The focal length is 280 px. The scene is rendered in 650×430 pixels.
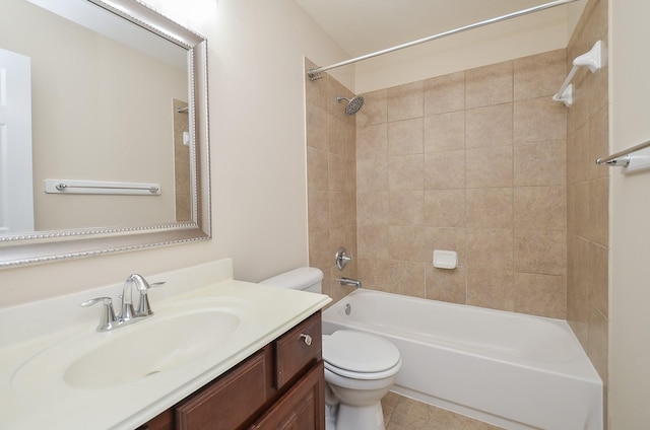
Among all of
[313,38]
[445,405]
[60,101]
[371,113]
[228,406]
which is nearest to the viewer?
[228,406]

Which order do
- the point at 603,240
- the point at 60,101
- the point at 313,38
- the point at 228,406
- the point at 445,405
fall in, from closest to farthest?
the point at 228,406 → the point at 60,101 → the point at 603,240 → the point at 445,405 → the point at 313,38

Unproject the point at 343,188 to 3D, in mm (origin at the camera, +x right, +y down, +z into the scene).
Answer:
(155, -222, 2312)

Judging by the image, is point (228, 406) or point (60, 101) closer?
point (228, 406)

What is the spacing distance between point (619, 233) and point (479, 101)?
1328 mm

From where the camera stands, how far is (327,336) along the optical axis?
159 cm

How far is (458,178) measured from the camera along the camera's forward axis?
6.98 ft

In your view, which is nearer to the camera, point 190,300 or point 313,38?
point 190,300

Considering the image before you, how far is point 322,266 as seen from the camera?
2.00 m

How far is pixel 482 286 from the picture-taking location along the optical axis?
2.09 metres

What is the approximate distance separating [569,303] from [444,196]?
1030mm

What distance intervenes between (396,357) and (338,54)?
217cm

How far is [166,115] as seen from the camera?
1079 mm

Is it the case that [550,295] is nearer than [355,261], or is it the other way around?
[550,295]

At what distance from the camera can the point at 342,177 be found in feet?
7.53

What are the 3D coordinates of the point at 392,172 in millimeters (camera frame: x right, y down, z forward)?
(572, -357, 2377)

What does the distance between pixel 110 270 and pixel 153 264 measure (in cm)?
13

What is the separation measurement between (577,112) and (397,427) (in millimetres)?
2021

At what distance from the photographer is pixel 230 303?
973 mm

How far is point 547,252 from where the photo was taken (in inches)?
74.4

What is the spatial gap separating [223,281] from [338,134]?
4.84 ft

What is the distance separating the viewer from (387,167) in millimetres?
2398

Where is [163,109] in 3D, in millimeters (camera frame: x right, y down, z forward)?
(-617, -404, 1069)
